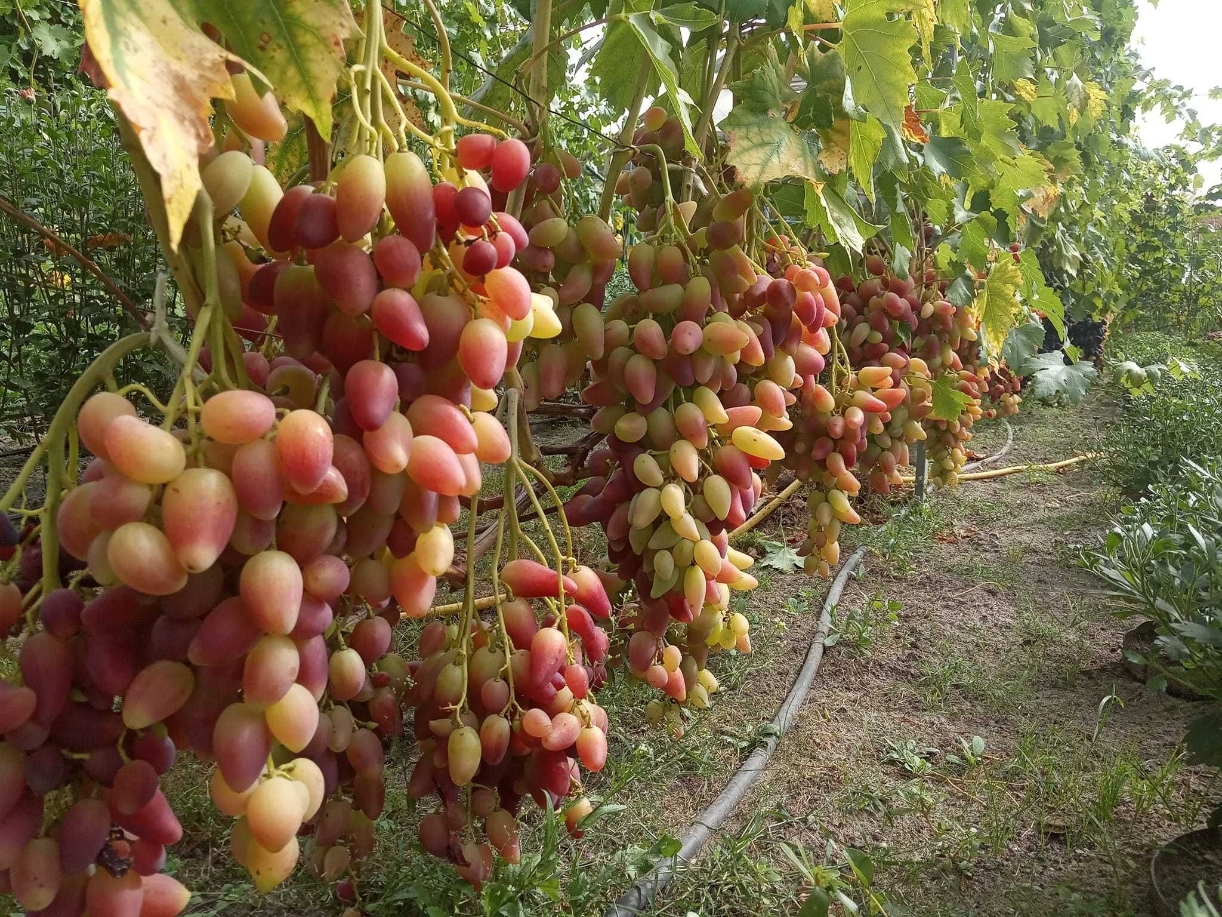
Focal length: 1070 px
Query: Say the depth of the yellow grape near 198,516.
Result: It's 33.8 cm away.
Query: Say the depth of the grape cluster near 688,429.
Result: It's 61.7 cm away.
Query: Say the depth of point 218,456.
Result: It's 35.3 cm away.
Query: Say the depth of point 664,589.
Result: It's 64.5 cm away.
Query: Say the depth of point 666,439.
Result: It's 63.0 cm away.
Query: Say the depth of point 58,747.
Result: It's 36.3 cm away.
